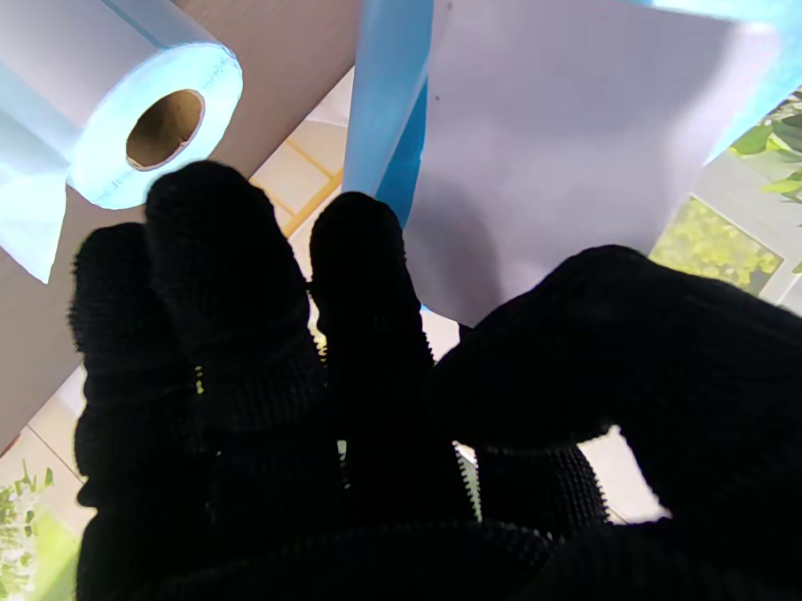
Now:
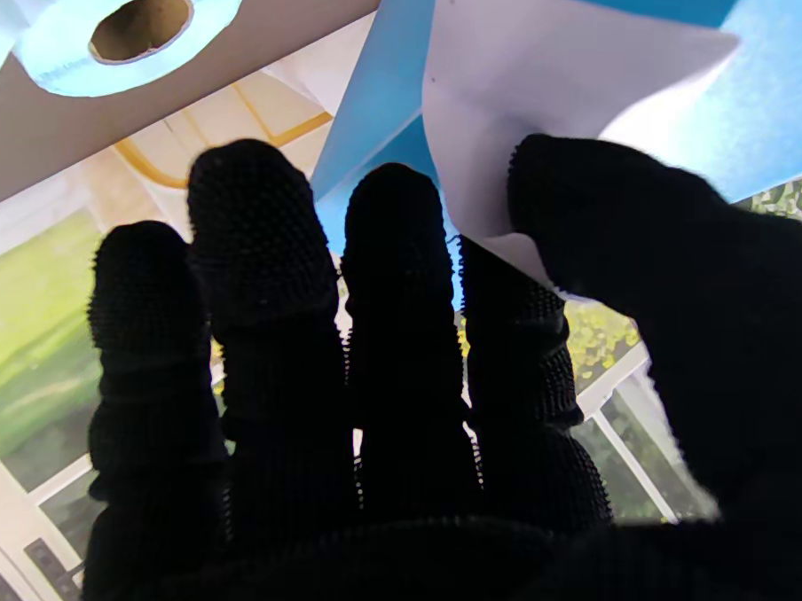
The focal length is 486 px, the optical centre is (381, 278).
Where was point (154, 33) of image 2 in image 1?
[181, 128]
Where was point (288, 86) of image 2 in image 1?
[332, 124]
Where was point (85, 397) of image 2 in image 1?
hidden
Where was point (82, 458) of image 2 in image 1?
hidden
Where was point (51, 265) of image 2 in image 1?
hidden
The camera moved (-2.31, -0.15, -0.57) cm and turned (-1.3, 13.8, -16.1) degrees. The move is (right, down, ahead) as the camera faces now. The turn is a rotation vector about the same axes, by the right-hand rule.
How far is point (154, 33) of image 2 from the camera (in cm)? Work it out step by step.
In image 1: (181, 128)
Lens distortion: small
Corrected for the turn = (181, 128) rotated by (1.3, -13.8, 16.1) degrees = (87, 21)
Shift in x = 87 - 154 = -67 px
Pixels from centre = 87 - 381 = -294 px
Depth = (focal length * move right - pixels from centre * move ahead) / shift = (486 * (-2.31) - (-294) * (-0.57)) / (-67) = (-1122.66 - 167.58) / (-67) = -1290.24 / (-67) = 19.3 cm
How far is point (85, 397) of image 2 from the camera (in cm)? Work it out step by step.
In image 1: hidden, so can't triangulate
Depth by eye ≈ 39.5 cm
